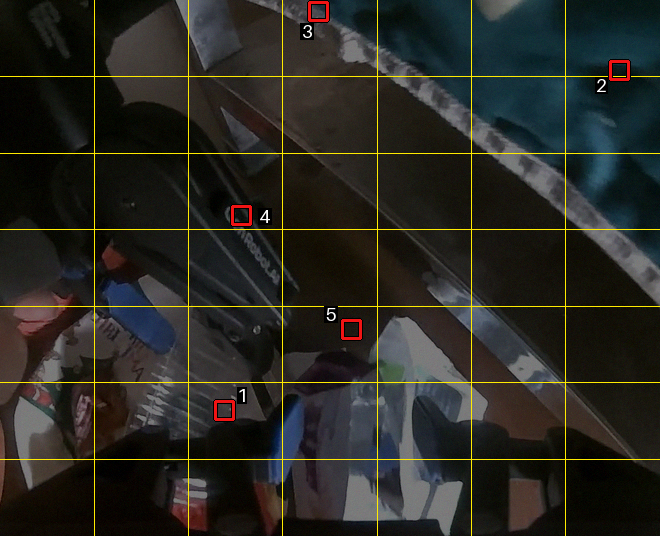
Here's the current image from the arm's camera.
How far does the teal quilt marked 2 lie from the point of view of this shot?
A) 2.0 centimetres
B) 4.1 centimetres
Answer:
B) 4.1 centimetres
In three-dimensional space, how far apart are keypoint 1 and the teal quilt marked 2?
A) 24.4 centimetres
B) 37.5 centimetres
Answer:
A) 24.4 centimetres
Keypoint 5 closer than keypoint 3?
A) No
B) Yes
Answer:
A) No
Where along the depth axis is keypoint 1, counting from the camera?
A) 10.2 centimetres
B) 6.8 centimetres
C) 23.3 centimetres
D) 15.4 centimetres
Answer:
C) 23.3 centimetres
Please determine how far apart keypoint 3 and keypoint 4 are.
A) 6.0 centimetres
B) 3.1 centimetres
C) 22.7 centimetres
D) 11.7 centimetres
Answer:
A) 6.0 centimetres
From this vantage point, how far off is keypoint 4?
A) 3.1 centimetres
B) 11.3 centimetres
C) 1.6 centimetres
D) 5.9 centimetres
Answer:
B) 11.3 centimetres
